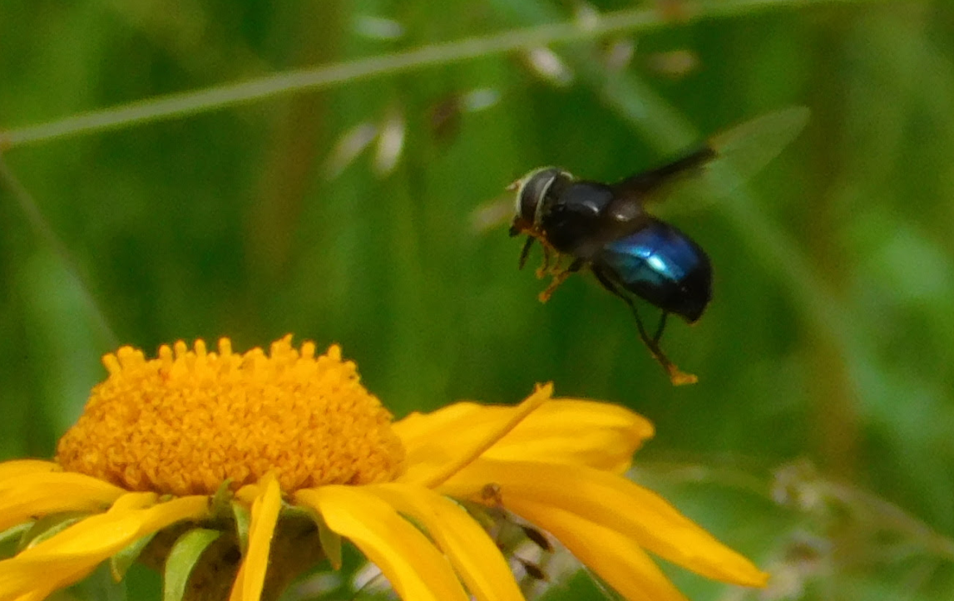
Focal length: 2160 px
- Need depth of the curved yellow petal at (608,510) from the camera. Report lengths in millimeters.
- 120 mm.
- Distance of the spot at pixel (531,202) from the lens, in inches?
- 5.5 in.
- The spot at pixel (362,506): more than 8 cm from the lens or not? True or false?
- True.
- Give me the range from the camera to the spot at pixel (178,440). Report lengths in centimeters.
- 11.9 cm.
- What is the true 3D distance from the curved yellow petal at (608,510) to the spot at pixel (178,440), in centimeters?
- 2.4 cm.
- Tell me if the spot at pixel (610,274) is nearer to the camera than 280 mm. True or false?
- True.
